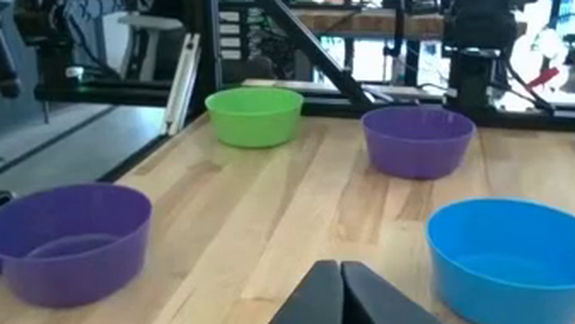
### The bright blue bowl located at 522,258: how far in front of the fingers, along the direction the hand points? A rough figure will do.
approx. 28 cm

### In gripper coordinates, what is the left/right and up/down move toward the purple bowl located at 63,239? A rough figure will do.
left 20 cm and down 13 cm

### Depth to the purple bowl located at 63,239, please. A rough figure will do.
approx. 45 cm

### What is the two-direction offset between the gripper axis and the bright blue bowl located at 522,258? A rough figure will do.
right 16 cm and down 13 cm

